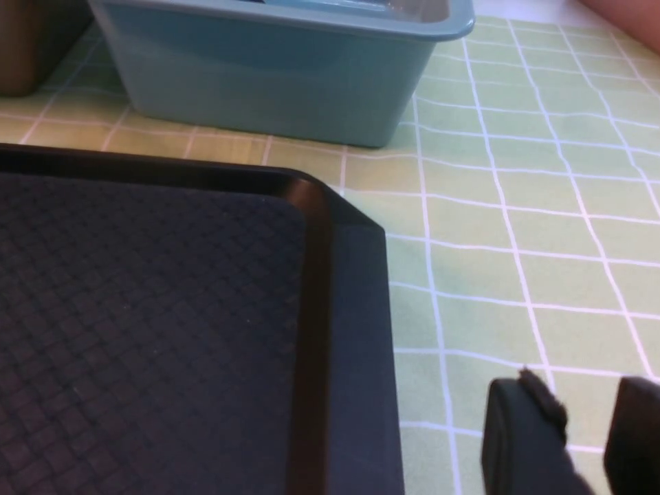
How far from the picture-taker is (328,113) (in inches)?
14.81

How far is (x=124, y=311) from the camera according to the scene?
0.906 feet

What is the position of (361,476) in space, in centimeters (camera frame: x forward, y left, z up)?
(19.6, -1.0, -7.2)

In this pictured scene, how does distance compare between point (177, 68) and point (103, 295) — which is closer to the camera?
point (103, 295)

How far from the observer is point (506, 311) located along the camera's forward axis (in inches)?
11.75

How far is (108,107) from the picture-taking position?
40.8 centimetres

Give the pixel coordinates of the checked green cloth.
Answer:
(556, 276)

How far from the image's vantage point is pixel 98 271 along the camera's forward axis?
294 millimetres

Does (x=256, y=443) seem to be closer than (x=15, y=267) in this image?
Yes

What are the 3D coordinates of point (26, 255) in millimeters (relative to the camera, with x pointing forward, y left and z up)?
(298, 143, -4)

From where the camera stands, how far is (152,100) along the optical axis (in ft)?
1.27

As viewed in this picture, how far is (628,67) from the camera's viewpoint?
513 millimetres

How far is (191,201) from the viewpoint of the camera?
0.34 m

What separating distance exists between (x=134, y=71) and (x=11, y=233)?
12.1 centimetres

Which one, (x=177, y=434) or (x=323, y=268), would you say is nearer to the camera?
(x=177, y=434)

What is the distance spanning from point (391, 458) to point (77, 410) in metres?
0.12

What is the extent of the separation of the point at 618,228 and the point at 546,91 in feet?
0.53

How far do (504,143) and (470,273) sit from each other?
0.13 metres
